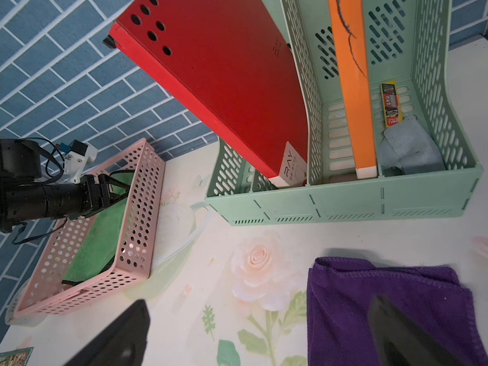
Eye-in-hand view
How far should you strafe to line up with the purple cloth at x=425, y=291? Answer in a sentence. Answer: Lining my fingers up with the purple cloth at x=425, y=291 takes a sideways move of 186 mm to the right.
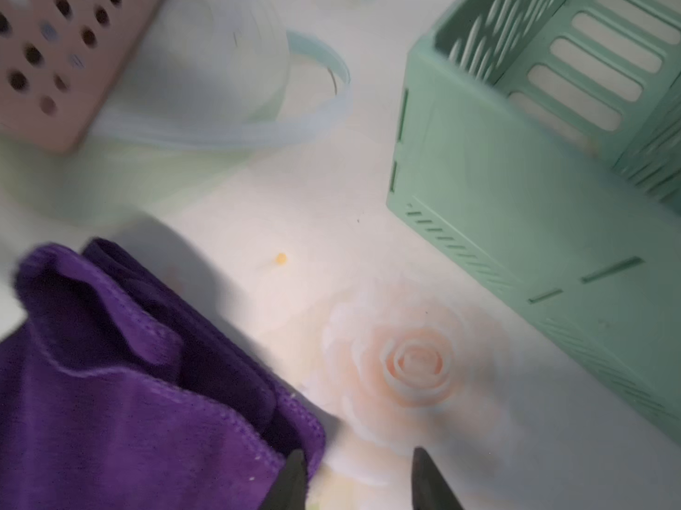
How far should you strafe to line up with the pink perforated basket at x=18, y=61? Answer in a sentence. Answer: Lining my fingers up with the pink perforated basket at x=18, y=61 takes a sideways move of 157 mm to the left.
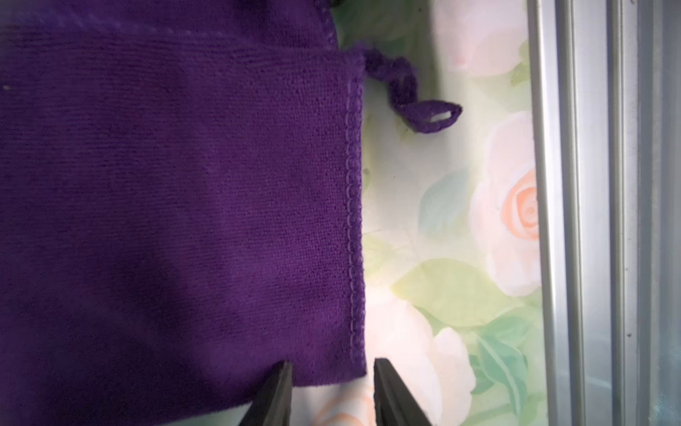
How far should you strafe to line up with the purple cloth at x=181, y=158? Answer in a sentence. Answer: Lining my fingers up with the purple cloth at x=181, y=158 takes a sideways move of 48 mm to the left.
